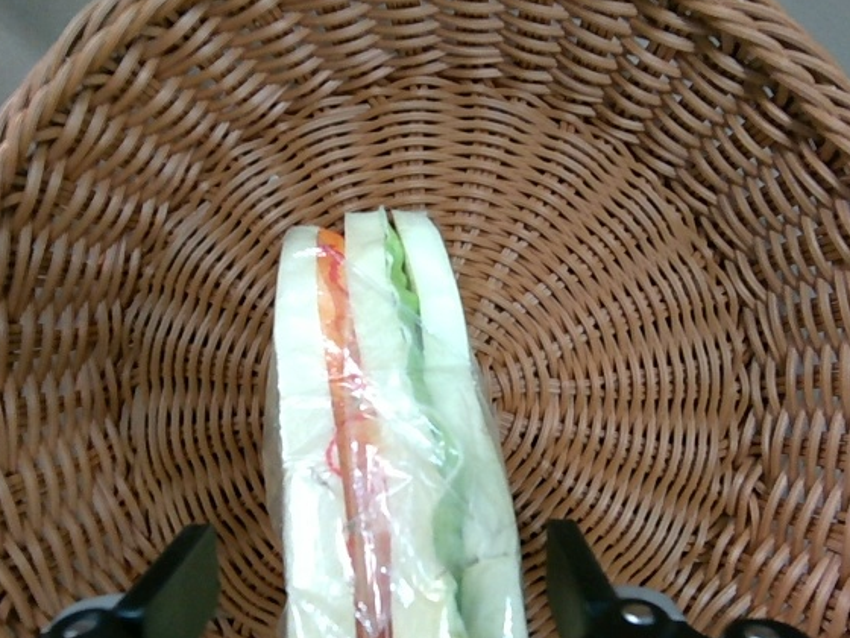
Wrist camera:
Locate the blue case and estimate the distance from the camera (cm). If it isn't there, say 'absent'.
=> absent
Find the sandwich and give the pixel. If it isn't there, say 'absent'.
=> (x=387, y=476)
